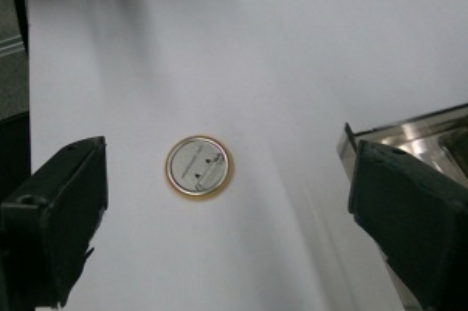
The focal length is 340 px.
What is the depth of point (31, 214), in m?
0.061
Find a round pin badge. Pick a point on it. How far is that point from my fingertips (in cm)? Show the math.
Where the fingertips would meet: pixel (221, 151), depth ≈ 11.2 cm
Round pin badge: pixel (199, 161), depth ≈ 22.7 cm
Forward = object depth - fingertip depth = 22.7 - 11.2 = 11.5 cm
Right of the fingertips ≈ -0.6 cm
Down from the fingertips ≈ 1.4 cm
Straight-line distance = sqrt(forward^2 + right^2 + down^2) = sqrt(11.5^2 + (-0.6)^2 + 1.4^2) = 11.6 cm
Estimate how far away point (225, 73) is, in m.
0.258
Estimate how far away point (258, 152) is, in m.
0.224
